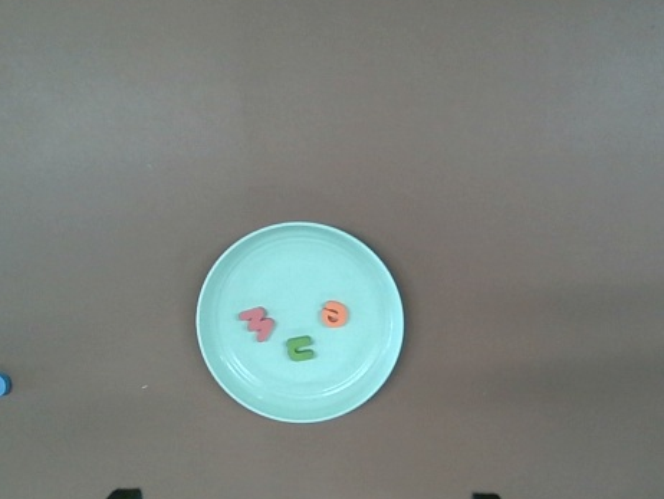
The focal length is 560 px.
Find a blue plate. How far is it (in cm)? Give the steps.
Position in the image: (305, 358)
Opposite edges: (197, 322), (403, 322)
Size in pixels = 403 − 197 = 206 px
Real size ≈ 19.8 cm
Distance from the camera = focal length × real size / size in pixels = 560 × 19.8 / 206 = 53.8 cm
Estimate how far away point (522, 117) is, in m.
0.51
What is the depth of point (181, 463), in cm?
59.3
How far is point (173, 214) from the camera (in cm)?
53.7
